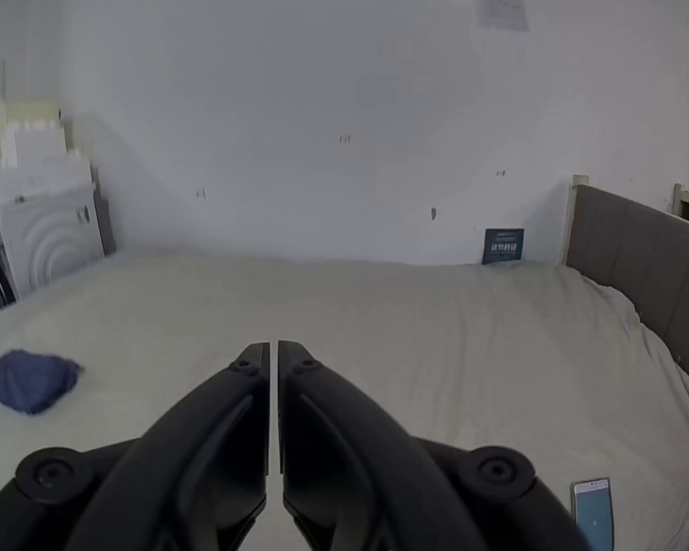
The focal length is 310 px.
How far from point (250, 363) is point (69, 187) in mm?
1614

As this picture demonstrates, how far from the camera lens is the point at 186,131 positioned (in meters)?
1.127

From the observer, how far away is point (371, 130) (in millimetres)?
1075

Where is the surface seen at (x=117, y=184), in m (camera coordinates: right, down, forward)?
(-1.153, -0.438, 1.255)

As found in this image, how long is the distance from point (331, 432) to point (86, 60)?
199.1 cm

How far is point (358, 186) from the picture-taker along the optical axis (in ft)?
3.822

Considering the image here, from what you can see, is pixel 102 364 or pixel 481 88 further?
pixel 481 88

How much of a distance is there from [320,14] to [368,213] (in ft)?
2.650

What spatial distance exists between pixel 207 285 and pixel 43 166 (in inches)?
38.36

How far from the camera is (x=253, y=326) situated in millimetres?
774

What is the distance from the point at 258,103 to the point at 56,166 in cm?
100.9

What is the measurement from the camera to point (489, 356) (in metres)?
0.660

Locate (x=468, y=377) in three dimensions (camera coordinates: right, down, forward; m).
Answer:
(0.259, 0.212, 0.605)

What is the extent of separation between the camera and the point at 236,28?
0.931 meters

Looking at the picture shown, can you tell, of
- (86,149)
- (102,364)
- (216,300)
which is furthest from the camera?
(86,149)

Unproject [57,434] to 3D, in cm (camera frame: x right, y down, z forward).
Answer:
(-48.7, 33.2, 36.2)

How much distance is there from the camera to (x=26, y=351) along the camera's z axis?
0.509 metres

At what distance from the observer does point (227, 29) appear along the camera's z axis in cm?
93.3

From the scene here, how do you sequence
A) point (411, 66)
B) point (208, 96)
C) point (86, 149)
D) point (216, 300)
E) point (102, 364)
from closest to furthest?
point (102, 364) → point (216, 300) → point (411, 66) → point (208, 96) → point (86, 149)

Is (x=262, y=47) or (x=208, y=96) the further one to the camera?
(x=208, y=96)

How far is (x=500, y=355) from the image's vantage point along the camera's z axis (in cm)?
65.5

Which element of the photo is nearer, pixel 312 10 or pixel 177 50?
pixel 312 10

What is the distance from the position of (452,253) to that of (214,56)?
127.7 cm
